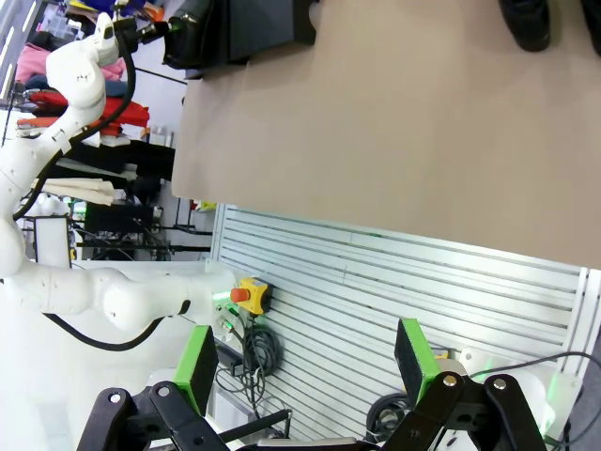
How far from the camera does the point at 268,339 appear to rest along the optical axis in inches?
34.48

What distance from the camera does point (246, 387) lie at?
897mm

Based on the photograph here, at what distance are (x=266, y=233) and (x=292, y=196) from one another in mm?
270

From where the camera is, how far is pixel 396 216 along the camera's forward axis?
522 millimetres

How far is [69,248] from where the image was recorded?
913 mm

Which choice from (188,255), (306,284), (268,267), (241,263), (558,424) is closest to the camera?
(558,424)

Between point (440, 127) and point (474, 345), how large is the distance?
1.263ft

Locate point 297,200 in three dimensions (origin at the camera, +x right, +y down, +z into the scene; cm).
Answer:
(-0.9, -6.0, 66.4)

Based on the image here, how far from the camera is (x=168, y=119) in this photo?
306.3 centimetres

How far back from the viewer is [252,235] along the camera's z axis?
958 mm

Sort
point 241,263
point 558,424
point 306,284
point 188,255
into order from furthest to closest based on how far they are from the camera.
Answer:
point 188,255 > point 241,263 > point 306,284 > point 558,424

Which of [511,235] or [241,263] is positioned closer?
[511,235]

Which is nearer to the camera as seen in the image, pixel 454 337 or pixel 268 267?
pixel 454 337

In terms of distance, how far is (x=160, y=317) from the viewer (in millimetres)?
819

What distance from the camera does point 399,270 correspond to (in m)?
0.66

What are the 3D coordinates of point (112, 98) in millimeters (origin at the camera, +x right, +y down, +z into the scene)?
(-1063, -747, 1615)

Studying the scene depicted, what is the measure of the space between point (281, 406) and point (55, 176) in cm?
168.1

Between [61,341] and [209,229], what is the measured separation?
4.320ft

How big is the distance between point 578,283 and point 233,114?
2.732ft

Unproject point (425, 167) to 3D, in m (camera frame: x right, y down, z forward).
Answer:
(0.188, -0.097, 0.491)

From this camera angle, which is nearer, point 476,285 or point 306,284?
point 476,285

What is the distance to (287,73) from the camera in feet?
2.28

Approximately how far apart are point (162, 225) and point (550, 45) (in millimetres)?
3085
